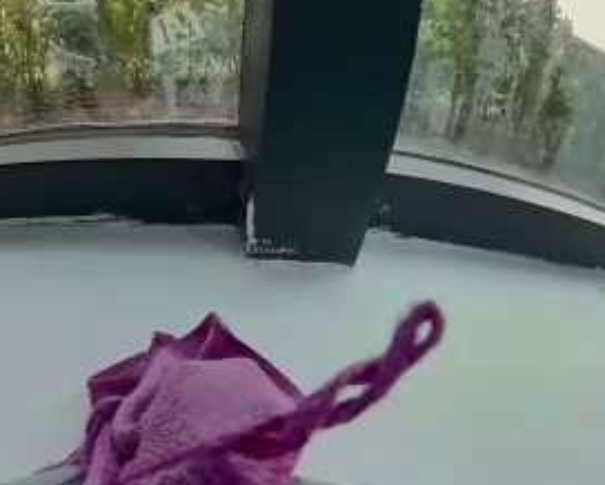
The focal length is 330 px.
**Question:** Distance of point (274, 99) from camera < 27 centimetres? (Y/N)
**Answer:** Y

**Question:** Is point (319, 12) less than 7.5 centimetres away from where the picture was taken? (Y/N)
**Answer:** N

**Question:** depth of point (468, 172)
Roughly is fine.
**Answer:** The estimated depth of point (468, 172) from the camera is 34 centimetres.

**Question:** Do you think point (374, 50) or point (388, 323) is closer to the camera?
**Answer:** In this photo, of point (374, 50) and point (388, 323), the one closer to the camera is point (374, 50).

**Question:** Find the distance between point (94, 1) and the camera. Roughly is fine.
**Answer:** The camera is separated from point (94, 1) by 22 centimetres.

**Question:** What's the camera's distance to point (261, 294)? Roughly is fine.
**Answer:** The distance between the lens and point (261, 294) is 20 centimetres.

**Question:** For the log: distance between point (94, 1) and point (374, 50)? Roughly is fine.
**Answer:** Point (94, 1) and point (374, 50) sit about 23 centimetres from each other.

**Question:** Please determine how far apart point (388, 323) and point (261, 294) are. Roughly is fine.
**Answer:** From point (388, 323) to point (261, 294) it is 8 centimetres.

